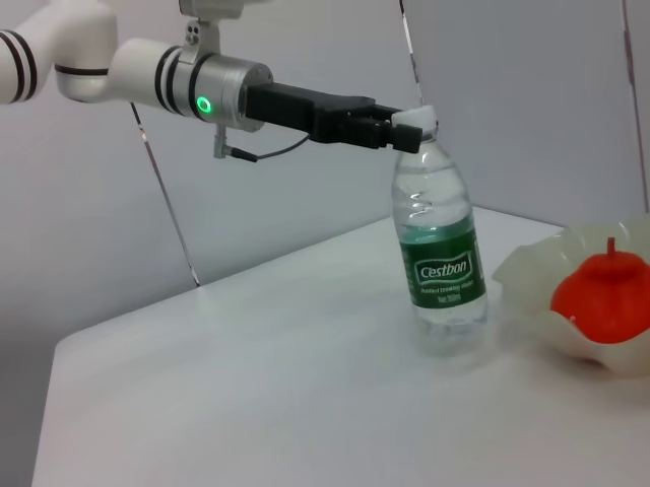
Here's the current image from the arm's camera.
Estimate how far from the lens the orange near x=604, y=294 is. 0.446 m
Depth to the point at x=549, y=67, please. 0.670 m
delta depth the fruit plate near x=523, y=266 vs the point at x=565, y=344? 0.094 m
Along the viewing direction, how far away is the point at x=102, y=144? 0.816 m
What's nearer the camera in this picture, the point at x=182, y=67 or the point at x=563, y=177? the point at x=182, y=67
nearer the camera? the bottle near x=439, y=264 or the point at x=377, y=44 the bottle near x=439, y=264
Depth estimate for the point at x=208, y=182, please. 0.872 m
What is the true 3D distance from the orange near x=604, y=294 to the fruit plate near x=523, y=266? 0.097 m
